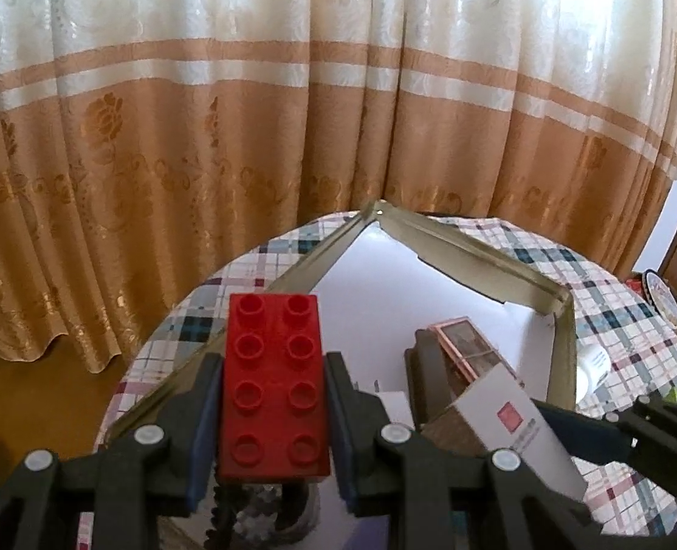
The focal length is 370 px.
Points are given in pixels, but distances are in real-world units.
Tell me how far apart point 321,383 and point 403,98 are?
49.2 centimetres

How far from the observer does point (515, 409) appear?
0.13m

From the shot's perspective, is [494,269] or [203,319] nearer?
[203,319]

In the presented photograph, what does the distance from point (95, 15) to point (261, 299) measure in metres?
0.55

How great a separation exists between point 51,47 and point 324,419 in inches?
24.28

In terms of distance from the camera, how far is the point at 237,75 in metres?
0.48

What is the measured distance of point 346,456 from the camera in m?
0.08

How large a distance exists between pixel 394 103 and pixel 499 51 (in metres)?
0.18

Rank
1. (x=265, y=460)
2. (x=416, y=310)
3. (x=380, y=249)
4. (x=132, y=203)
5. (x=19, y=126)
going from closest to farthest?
(x=265, y=460) → (x=416, y=310) → (x=380, y=249) → (x=19, y=126) → (x=132, y=203)

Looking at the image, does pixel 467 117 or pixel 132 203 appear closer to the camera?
pixel 467 117

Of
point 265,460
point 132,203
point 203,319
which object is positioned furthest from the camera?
point 132,203

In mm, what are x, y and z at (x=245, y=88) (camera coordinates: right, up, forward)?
(-130, 280, 493)

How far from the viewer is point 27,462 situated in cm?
5.1

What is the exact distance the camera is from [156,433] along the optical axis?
7.2 cm

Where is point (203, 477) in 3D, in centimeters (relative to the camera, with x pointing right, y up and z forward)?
(-2.9, -4.7, 7.2)

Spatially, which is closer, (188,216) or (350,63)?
(350,63)

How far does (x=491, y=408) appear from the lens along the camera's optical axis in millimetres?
128

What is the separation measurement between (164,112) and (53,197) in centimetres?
26.5

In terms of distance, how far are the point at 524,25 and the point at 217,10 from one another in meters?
0.49

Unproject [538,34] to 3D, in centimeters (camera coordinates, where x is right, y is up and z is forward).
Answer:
(35.1, 38.2, 45.0)

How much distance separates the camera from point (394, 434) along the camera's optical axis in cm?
8.0

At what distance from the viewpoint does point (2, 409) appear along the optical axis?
2.052ft

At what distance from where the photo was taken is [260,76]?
0.48 metres
